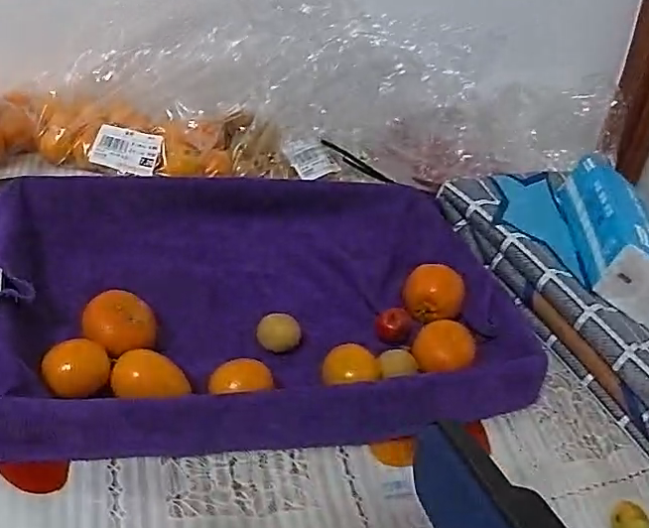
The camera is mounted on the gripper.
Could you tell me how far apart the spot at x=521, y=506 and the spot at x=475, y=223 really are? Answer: 0.418 metres
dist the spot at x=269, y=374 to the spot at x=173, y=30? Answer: 0.356 metres
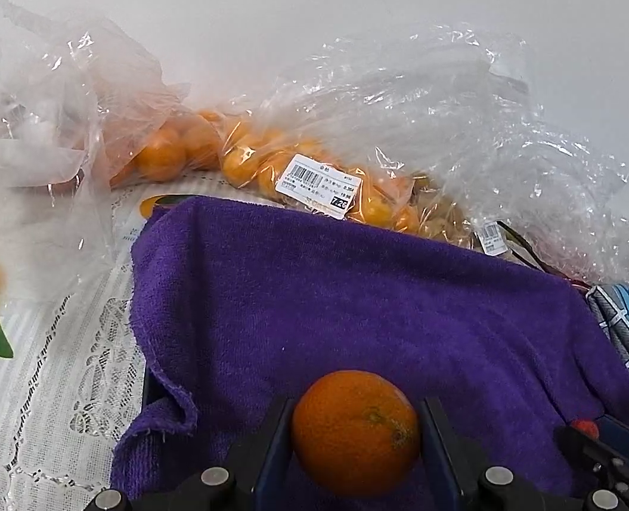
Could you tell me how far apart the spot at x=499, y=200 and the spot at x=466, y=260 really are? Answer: 0.123 metres
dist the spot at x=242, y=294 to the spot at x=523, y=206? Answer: 0.317 metres
